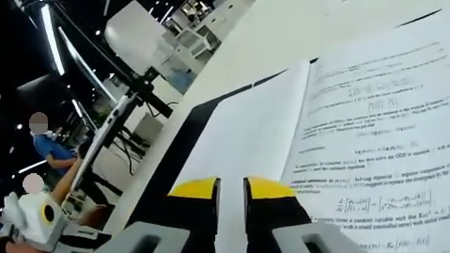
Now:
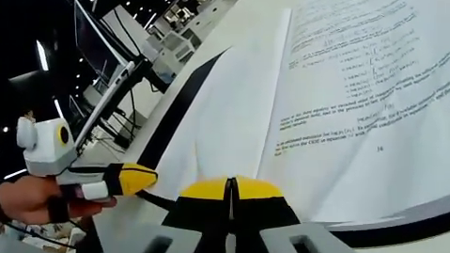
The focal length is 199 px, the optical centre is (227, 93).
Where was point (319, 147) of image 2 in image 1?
out of view
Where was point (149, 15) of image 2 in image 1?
[166, 8]
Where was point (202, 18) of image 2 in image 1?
[218, 14]
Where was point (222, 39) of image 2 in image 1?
[227, 68]
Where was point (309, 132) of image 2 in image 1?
out of view
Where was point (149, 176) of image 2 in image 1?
hidden
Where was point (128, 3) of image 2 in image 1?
out of view
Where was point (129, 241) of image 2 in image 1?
on the gripper
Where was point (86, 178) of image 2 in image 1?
out of view
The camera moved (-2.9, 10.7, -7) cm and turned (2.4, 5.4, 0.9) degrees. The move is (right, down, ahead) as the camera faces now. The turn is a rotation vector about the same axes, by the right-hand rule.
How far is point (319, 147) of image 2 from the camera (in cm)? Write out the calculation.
Same point in image 1: out of view, so can't triangulate
Estimated depth ≈ 9.9 cm
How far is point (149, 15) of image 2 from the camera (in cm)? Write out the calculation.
Same point in image 1: (166, 8)
Lens distortion: too large to triangulate
Estimated depth ≈ 493.4 cm
